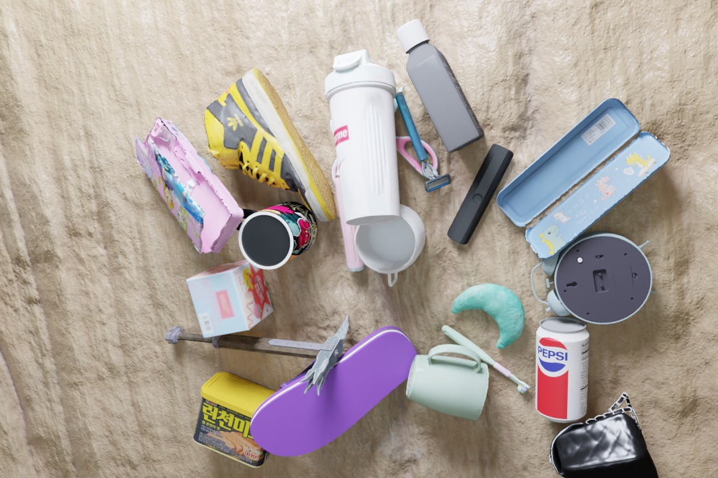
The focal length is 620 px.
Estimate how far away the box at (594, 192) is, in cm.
81.4
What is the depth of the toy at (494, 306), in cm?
88.1
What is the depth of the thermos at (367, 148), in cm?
80.3
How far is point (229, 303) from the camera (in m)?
0.893
